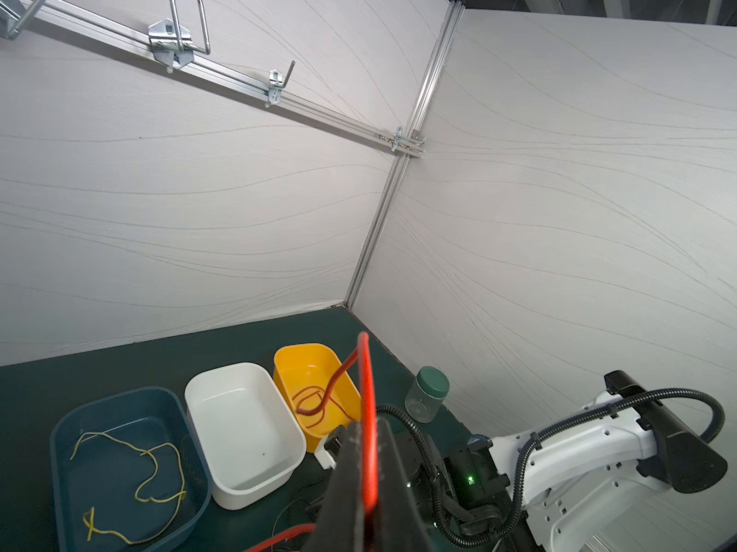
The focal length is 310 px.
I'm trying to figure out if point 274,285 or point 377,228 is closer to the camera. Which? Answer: Point 274,285
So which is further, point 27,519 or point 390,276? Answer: Point 390,276
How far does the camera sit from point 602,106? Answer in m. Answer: 0.646 metres
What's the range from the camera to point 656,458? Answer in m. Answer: 0.380 metres
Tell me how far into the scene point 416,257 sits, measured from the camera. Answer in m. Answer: 0.994 metres
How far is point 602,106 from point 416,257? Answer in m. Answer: 0.557 metres
